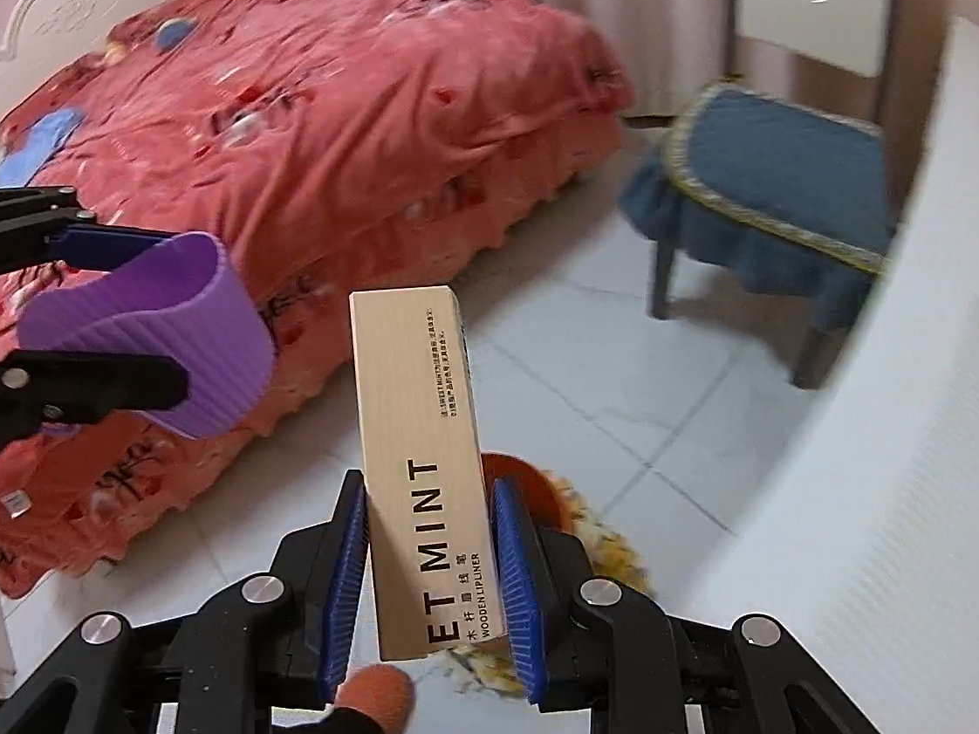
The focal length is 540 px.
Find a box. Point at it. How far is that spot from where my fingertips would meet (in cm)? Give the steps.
Where the fingertips would meet: at (427, 503), depth ≈ 12.9 cm
Box: at (421, 463), depth ≈ 11.8 cm
Ahead = object depth − fingertip depth = 11.8 − 12.9 = -1.1 cm
Right of the fingertips ≈ -0.1 cm
Down from the fingertips ≈ -1.2 cm
Total distance = √(ahead² + right² + down²) = √((-1.1)² + (-0.1)² + (-1.2)²) = 1.6 cm
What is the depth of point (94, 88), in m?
1.771
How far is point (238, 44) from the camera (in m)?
1.429
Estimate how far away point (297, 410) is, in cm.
120.2
